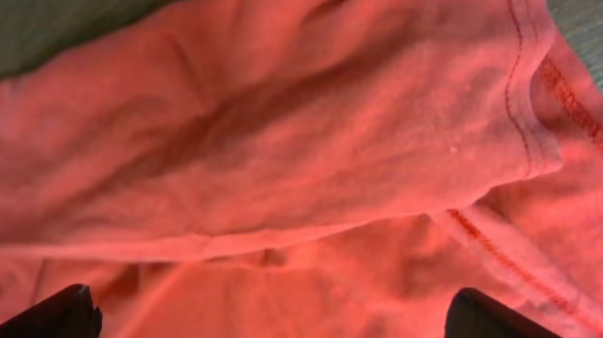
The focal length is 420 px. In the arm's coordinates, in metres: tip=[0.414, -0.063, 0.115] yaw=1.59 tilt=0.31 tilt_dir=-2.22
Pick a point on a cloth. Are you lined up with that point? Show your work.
Cloth: at (336, 147)
Where the gripper would land: (330, 172)
Offset right in the picture ~ 0.002 m
Offset up in the picture ~ 0.013 m
Picture right, in the arm's axes = (cos(yaw), sin(yaw)) = (cos(1.59), sin(1.59)) = (-0.019, 1.000)
Picture up, in the arm's axes = (-sin(yaw), cos(yaw)) = (-1.000, -0.019)
Move = offset right * picture right + offset up * picture up = 0.002 * (-0.019, 1.000) + 0.013 * (-1.000, -0.019) = (-0.013, 0.002) m
New position = tip + move = (0.414, -0.063) + (-0.013, 0.002) = (0.401, -0.061) m
Length of the move = sqrt((-0.013)**2 + 0.002**2) = 0.013 m
Lined up (within 0.02 m)? 0.013 < 0.02, so yes
